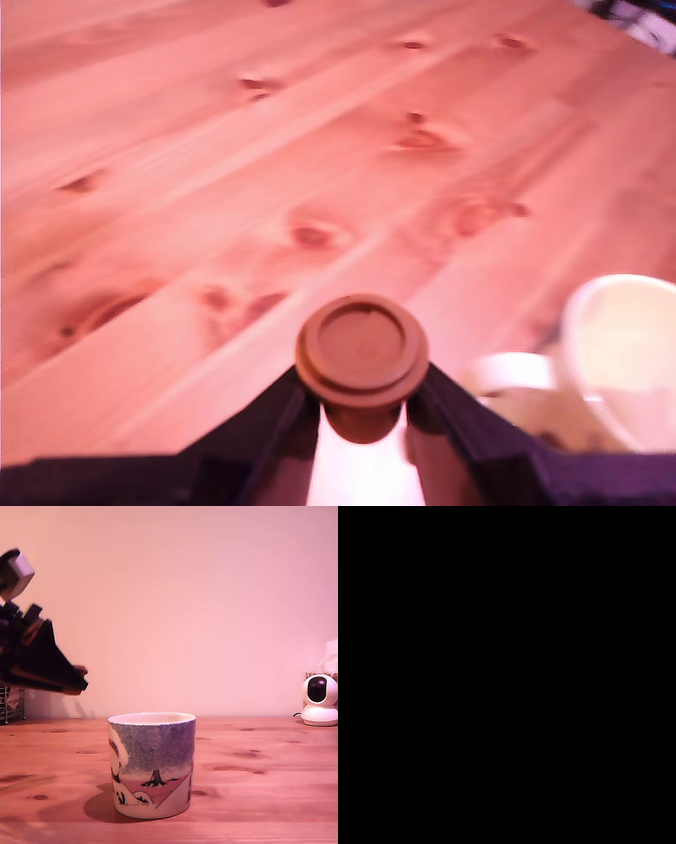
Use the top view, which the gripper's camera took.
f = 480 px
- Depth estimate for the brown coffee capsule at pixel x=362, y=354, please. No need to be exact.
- Its depth is about 101 mm.
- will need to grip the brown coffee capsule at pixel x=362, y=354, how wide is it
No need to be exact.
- 29 mm wide.
